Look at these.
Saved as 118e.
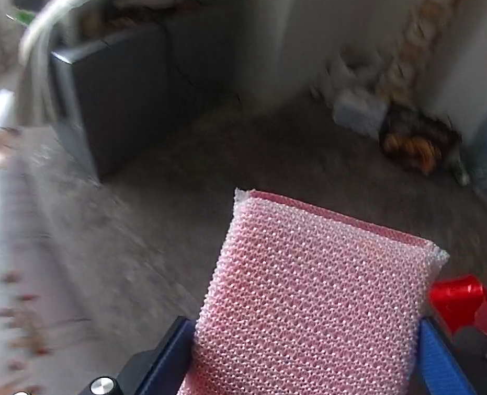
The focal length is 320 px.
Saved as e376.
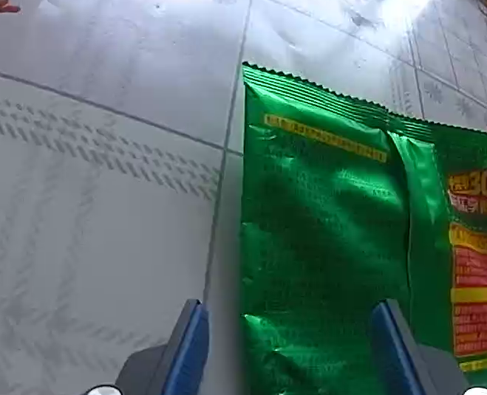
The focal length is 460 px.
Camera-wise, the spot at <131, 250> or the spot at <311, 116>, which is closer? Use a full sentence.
Weighing the spot at <131, 250> against the spot at <311, 116> for camera distance, the nearer is the spot at <131, 250>.
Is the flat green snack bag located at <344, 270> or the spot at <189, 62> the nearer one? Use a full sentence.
Of the flat green snack bag located at <344, 270> and the spot at <189, 62>, the lower depth value goes to the flat green snack bag located at <344, 270>.
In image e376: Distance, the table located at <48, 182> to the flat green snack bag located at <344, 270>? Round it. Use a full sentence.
As the crow flies, the table located at <48, 182> to the flat green snack bag located at <344, 270> is 10 centimeters.
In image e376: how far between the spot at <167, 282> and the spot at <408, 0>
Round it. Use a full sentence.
The vector from the spot at <167, 282> to the spot at <408, 0> has a length of 26 centimeters.
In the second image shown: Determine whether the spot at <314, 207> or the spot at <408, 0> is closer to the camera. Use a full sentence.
Between the spot at <314, 207> and the spot at <408, 0>, the one closer to the camera is the spot at <314, 207>.
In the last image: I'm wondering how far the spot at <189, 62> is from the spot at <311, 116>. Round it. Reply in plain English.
Straight-line distance, the spot at <311, 116> to the spot at <189, 62>: 6 centimeters.
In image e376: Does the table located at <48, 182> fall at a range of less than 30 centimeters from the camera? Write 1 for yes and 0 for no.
1
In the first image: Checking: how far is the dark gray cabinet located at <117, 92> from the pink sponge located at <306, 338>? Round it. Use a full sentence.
The distance separating the dark gray cabinet located at <117, 92> and the pink sponge located at <306, 338> is roughly 84 centimeters.
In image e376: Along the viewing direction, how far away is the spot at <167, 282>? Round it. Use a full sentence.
The camera sees the spot at <167, 282> at a depth of 14 centimeters.
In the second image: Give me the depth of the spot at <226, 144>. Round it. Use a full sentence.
From where the picture was taken, the spot at <226, 144> is about 17 centimeters away.
